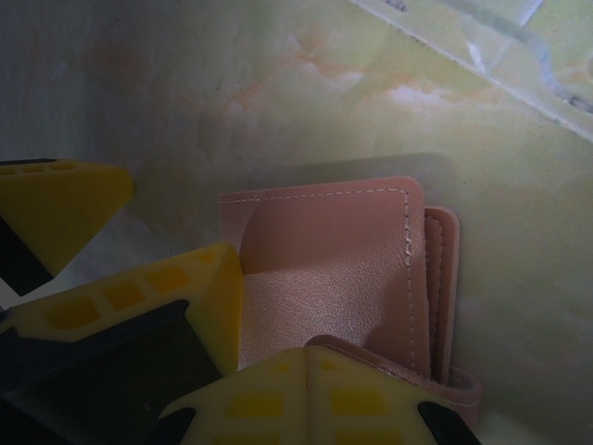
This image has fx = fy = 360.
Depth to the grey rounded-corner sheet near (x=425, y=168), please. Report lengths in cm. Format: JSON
{"result_cm": 9.1}
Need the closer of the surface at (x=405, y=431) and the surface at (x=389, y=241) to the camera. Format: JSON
{"result": "surface at (x=405, y=431)"}
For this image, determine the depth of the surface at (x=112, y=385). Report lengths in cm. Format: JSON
{"result_cm": 7.8}
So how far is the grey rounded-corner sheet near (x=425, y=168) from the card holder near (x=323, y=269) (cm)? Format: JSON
{"result_cm": 3.8}
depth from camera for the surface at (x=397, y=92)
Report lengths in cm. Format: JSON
{"result_cm": 9.2}
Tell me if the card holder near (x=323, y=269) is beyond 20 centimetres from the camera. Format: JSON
{"result": false}
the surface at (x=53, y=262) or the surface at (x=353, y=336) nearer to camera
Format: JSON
{"result": "surface at (x=353, y=336)"}
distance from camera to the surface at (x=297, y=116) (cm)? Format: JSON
{"result_cm": 11.3}
